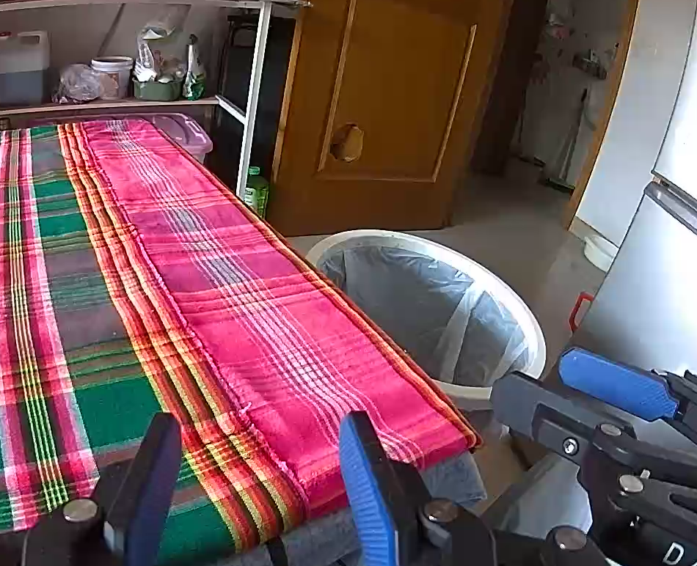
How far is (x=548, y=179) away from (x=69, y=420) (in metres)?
3.674

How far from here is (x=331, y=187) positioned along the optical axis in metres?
1.405

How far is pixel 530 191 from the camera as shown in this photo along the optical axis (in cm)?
293.1

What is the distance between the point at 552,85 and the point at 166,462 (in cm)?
362.3

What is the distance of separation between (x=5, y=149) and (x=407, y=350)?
531mm

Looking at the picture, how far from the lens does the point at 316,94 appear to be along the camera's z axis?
1200mm

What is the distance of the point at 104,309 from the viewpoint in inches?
8.81

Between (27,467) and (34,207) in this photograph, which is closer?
(27,467)

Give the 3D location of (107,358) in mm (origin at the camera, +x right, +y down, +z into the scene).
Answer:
(-117, 37, 196)

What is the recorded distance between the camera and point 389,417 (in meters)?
0.217

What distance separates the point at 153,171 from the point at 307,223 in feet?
3.413

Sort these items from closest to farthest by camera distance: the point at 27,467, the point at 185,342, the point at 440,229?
1. the point at 27,467
2. the point at 185,342
3. the point at 440,229

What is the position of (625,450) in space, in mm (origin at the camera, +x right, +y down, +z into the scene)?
(78, 42, 100)

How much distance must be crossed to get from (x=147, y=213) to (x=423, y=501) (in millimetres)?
313

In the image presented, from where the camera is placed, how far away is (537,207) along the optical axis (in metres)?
2.641

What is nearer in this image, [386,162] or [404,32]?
[404,32]

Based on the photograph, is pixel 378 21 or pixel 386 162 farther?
pixel 386 162

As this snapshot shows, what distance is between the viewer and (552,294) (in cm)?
166.5

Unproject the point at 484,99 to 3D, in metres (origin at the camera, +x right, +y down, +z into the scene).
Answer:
(0.540, -0.688, 1.567)

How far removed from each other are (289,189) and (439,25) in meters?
0.735

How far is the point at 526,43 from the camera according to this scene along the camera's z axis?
252.2 cm

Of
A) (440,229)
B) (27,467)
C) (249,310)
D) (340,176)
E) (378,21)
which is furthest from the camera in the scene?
(440,229)

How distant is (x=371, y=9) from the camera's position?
112.2 centimetres
